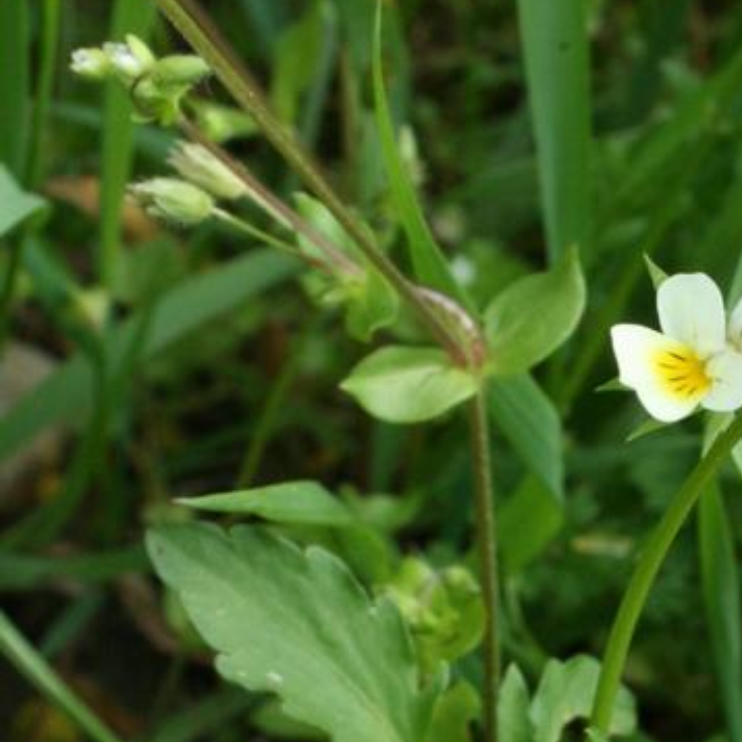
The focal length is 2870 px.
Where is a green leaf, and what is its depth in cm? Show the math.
Location: (300, 634)
Endpoints: (161, 526), (418, 736)
Apparent size = √((418 - 161)² + (736 - 526)²) = 332 px
Actual size ≈ 2.2 cm
Distance = focal length · actual size / apparent size = 2870 · 2.2 / 332 = 19.0 cm
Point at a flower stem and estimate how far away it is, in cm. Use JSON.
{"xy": [489, 612], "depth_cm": 19.3}
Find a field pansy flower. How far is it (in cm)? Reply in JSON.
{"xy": [716, 343], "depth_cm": 17.2}
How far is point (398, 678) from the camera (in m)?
0.193
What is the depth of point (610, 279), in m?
0.248
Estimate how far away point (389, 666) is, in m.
0.193
